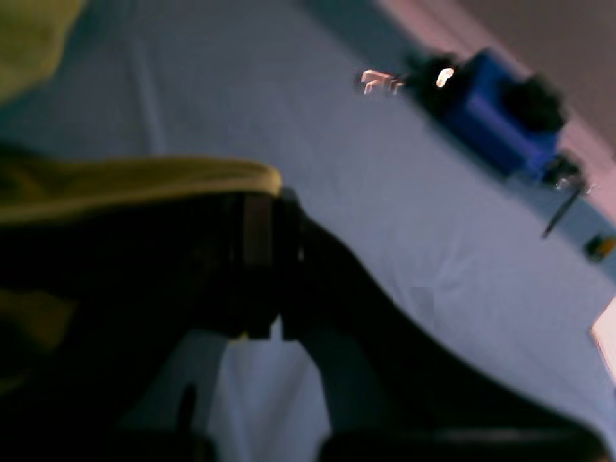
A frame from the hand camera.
The distance from the camera to the blue clamp block at (x=491, y=125) is 36.1 cm.
The distance from the camera to the point at (x=590, y=278) is 41.2 cm.
The distance from the camera to the point at (x=331, y=175) is 29.4 cm.
The distance from the camera to the point at (x=250, y=65) is 29.1 cm.
